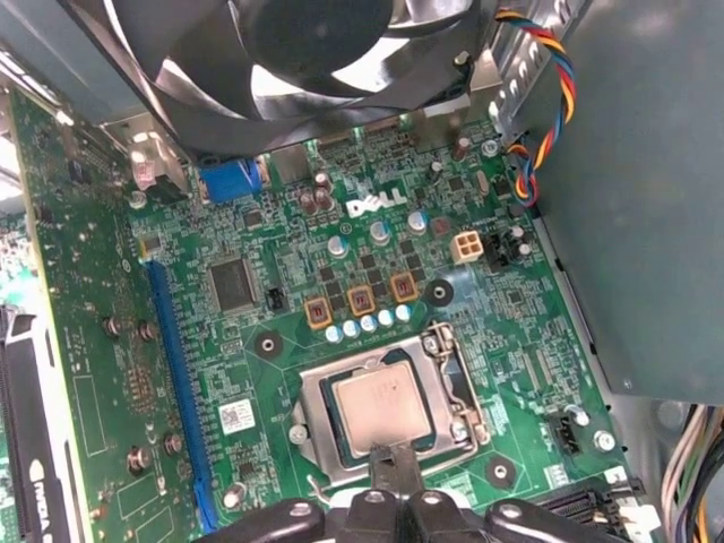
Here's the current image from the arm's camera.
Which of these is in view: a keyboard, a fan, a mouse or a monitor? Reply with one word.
Fan

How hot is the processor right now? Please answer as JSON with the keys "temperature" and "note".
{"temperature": null, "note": "The photo can't show how hot the processor is."}

Which is closer: pixel [641, 424], pixel [334, 57]? Answer in a sentence.
Pixel [334, 57] is the nearer one.

From the camera's viewpoint, is pixel [43, 318] closer in than the green motherboard @ [284, 307]? Write 1 for yes and 0 for no.
1

Is pixel [699, 163] nearer to the point the photo was taken from than pixel [641, 422]? Write 1 for yes and 0 for no.
1

Give me the depth of the cpu @ [384, 411]. Answer in m. Tell me briefly.
About 0.174 metres from the camera.

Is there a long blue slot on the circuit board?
Yes, on the left side.

